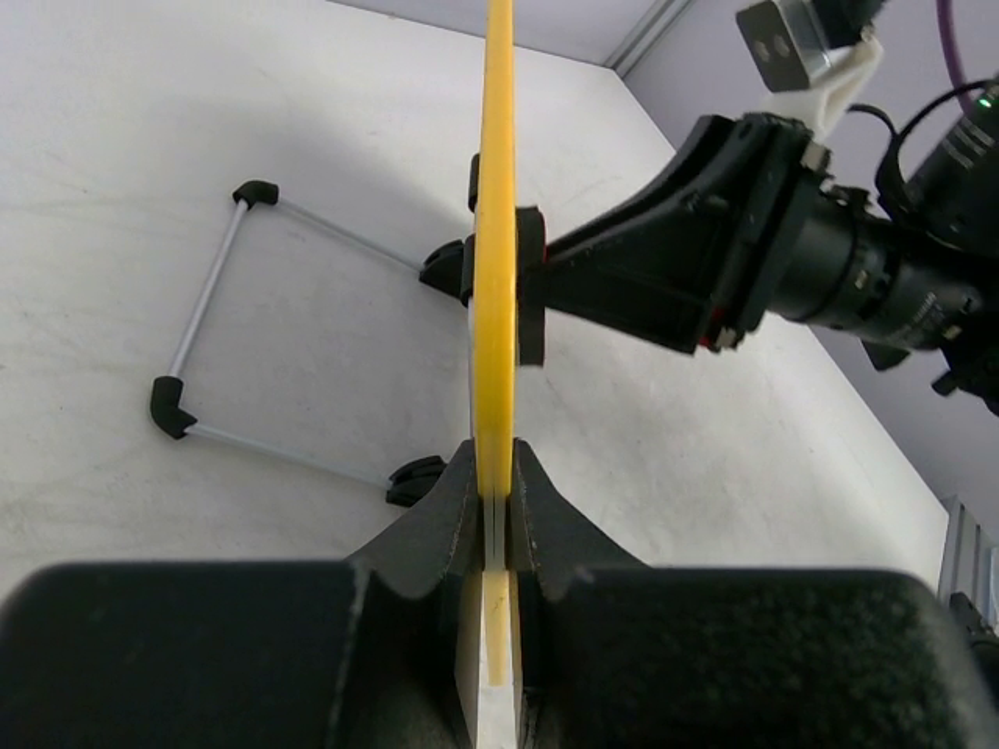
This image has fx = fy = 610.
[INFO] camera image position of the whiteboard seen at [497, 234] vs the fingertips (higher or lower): higher
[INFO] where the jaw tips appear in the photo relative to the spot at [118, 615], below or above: above
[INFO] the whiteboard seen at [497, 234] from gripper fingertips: 2.8 in
